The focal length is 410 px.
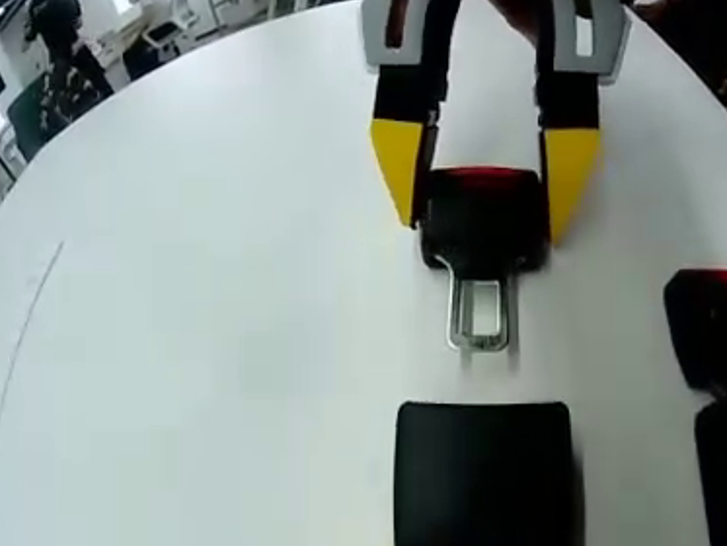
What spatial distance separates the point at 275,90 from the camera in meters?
0.343

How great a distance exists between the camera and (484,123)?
0.785 ft

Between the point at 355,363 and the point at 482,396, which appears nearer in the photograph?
the point at 482,396

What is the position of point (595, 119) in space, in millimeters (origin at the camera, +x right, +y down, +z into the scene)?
(79, -61, 128)

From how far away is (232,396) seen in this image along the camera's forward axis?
16.9 cm

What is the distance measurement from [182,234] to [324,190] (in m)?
0.098

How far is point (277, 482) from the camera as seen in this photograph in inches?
5.57

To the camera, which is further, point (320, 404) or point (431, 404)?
point (320, 404)

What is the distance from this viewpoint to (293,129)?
0.286 metres

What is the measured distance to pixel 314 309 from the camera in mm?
184

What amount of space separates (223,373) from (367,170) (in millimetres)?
132

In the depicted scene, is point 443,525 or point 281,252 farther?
point 281,252

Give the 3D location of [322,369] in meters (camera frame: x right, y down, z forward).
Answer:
(-0.017, 0.038, 0.165)

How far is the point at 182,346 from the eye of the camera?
0.195 metres

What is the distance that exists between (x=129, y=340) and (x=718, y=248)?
1.050 feet

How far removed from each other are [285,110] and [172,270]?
15.4 centimetres

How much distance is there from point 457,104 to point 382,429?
0.214 meters

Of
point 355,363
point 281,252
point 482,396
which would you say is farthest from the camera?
point 281,252

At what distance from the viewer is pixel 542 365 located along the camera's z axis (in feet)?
0.462

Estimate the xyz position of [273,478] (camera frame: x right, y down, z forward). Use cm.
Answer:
(-3.8, 7.6, 14.3)

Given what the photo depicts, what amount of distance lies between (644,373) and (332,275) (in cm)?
14.1

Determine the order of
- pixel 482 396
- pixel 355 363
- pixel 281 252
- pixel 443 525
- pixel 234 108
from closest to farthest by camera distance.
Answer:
pixel 443 525, pixel 482 396, pixel 355 363, pixel 281 252, pixel 234 108

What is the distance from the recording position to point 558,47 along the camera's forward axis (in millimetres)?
123
